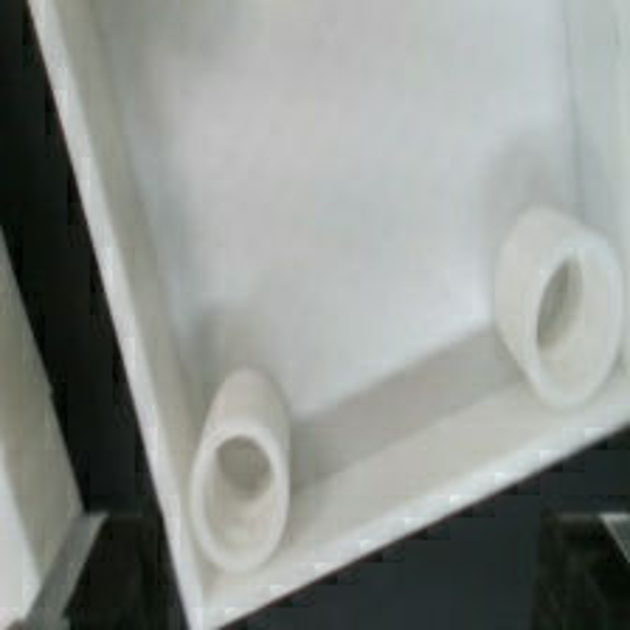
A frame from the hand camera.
Question: What distance separates pixel (127, 175) from the camera? Roughly is fine. Don't use digits.
Answer: Six inches

Question: What is the depth value of pixel (85, 277)? Roughly is fine. Don't use digits.
Answer: Six inches

Question: distance from camera to pixel (68, 229)? Roughly is fine. Don't use digits.
Answer: Six inches

